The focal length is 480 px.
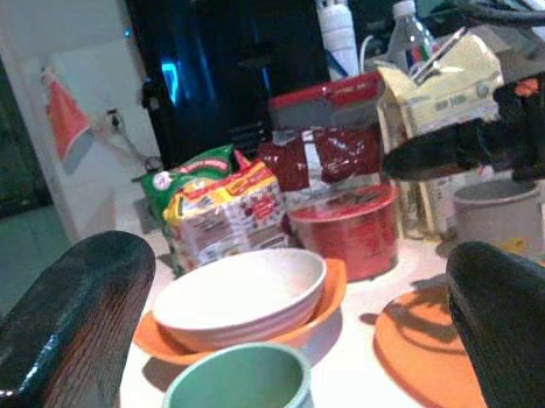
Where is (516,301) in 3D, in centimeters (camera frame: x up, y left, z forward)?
(-1.6, -3.9, 7.7)

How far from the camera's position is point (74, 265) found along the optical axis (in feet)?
0.256

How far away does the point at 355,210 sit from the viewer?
533 millimetres

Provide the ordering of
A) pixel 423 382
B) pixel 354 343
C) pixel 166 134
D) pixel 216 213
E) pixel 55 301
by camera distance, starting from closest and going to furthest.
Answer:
pixel 55 301 < pixel 423 382 < pixel 354 343 < pixel 216 213 < pixel 166 134

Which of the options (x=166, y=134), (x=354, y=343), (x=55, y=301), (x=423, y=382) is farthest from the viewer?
(x=166, y=134)

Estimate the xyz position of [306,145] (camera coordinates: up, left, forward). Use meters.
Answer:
(0.075, -0.044, 0.617)

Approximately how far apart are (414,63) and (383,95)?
0.094 metres

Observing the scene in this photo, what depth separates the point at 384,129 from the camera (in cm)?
59.9

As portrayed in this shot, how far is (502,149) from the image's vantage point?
26.3 cm

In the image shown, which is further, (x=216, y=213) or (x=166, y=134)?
(x=166, y=134)

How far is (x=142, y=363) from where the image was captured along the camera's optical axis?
1.580ft

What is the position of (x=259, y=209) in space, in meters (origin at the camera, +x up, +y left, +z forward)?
(-0.007, 0.016, 0.601)

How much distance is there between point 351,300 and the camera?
497 millimetres

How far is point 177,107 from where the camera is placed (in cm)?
71.2

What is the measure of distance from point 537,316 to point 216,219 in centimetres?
52.1

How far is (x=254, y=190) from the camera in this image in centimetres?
60.2

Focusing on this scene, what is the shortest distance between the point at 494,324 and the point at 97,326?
6.7cm

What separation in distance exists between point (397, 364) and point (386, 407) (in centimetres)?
3.5

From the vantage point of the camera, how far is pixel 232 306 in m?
0.481

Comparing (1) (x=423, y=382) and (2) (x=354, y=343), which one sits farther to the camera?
(2) (x=354, y=343)

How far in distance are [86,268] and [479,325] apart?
71 millimetres

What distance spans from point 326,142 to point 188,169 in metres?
0.200
